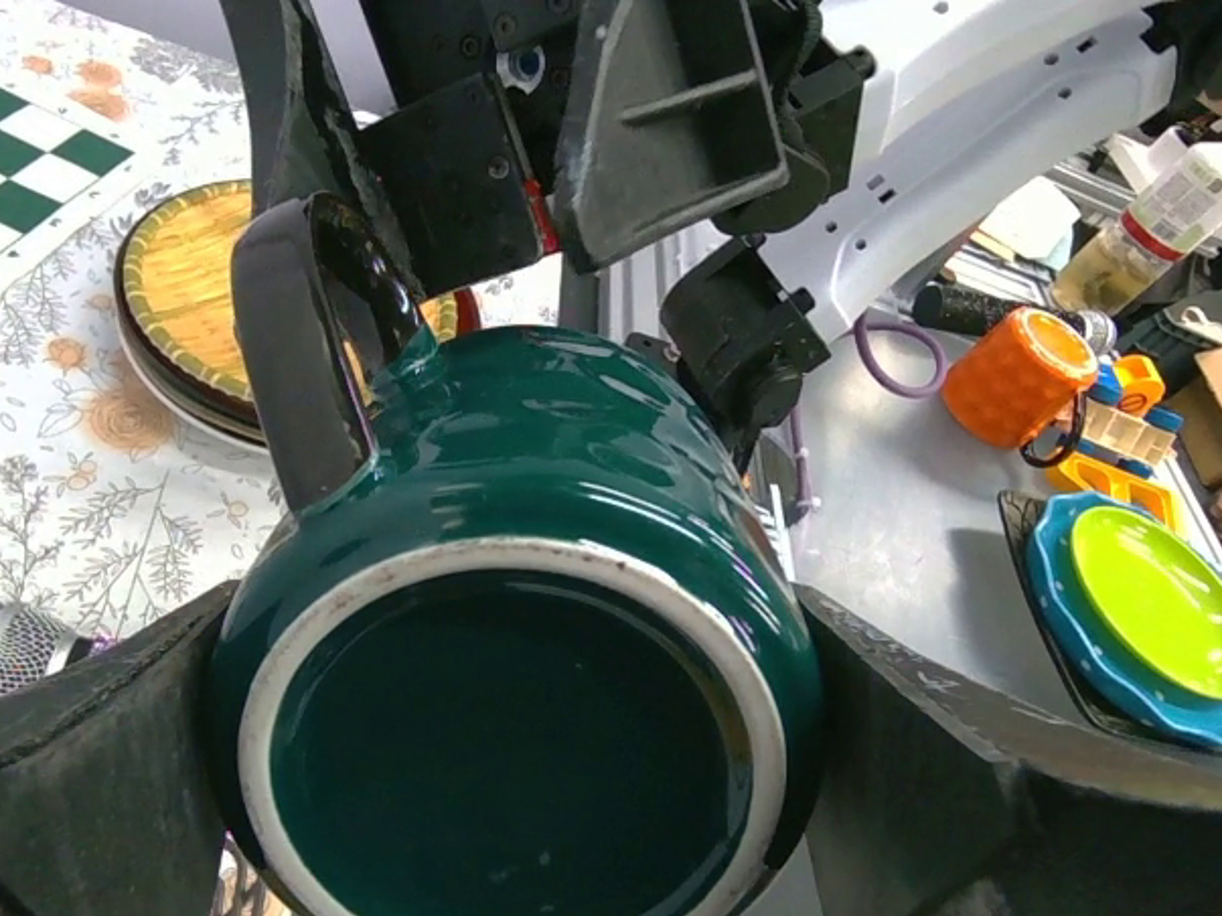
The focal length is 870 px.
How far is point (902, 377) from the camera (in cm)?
74.3
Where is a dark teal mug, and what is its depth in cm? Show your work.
Location: (511, 734)
Edges: (248, 575), (798, 610)
Size in pixels = √((798 − 248)² + (610 − 575)²) = 551 px
Actual size ≈ 6.8 cm
Distance = focal length × actual size / size in pixels = 870 × 6.8 / 551 = 10.7 cm
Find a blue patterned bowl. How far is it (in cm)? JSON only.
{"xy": [1192, 718], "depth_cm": 54.8}
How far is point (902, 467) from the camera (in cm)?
66.8
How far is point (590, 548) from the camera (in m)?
0.096
